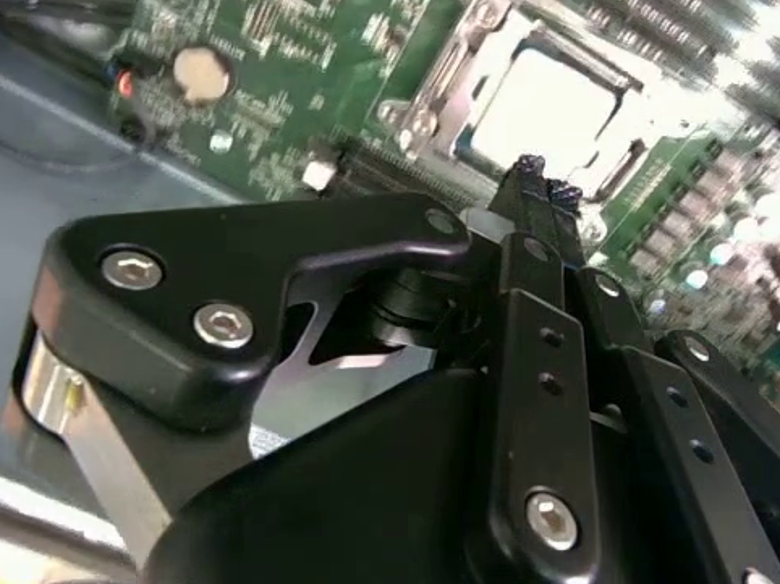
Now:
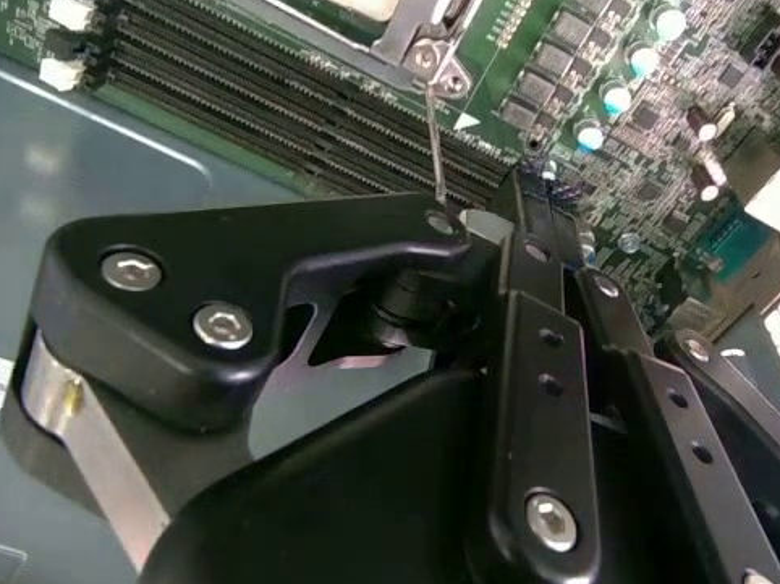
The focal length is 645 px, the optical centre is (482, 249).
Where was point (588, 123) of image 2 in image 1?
[694, 266]
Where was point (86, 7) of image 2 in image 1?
[331, 170]
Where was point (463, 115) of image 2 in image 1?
[597, 253]
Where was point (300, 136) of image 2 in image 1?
hidden
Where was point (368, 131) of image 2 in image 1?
hidden
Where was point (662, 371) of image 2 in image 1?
on the gripper
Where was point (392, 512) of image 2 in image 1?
on the gripper
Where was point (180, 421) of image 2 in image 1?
on the gripper
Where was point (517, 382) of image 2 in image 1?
on the gripper
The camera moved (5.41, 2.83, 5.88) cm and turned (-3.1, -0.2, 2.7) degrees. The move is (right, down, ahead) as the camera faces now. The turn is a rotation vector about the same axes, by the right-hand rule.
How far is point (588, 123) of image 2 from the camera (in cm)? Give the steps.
Match in image 1: (694, 266)
Lens distortion: small
Without the rotation = (694, 266) rotated by (3.1, 0.2, -2.7) degrees = (696, 221)
Shift in x = 696 - 588 = 108 px
Pixels from centre = 696 - 482 = 214 px
Depth = (focal length · move right - pixels from centre · move ahead) / shift = (645 · 5.41 - 214 · 5.88) / 108 = (3489.45 - 1258.32) / 108 = 2231.13 / 108 = 20.7 cm
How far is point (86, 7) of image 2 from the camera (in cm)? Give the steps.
Match in image 1: (331, 170)
Lens distortion: small
Without the rotation = (331, 170) rotated by (3.1, 0.2, -2.7) degrees = (328, 142)
Shift in x = 328 - 86 = 242 px
Pixels from centre = 328 - 482 = -154 px
Depth = (focal length · move right - pixels from centre · move ahead) / shift = (645 · 5.41 - (-154) · 5.88) / 242 = (3489.45 - (-905.52)) / 242 = 4394.97 / 242 = 18.2 cm
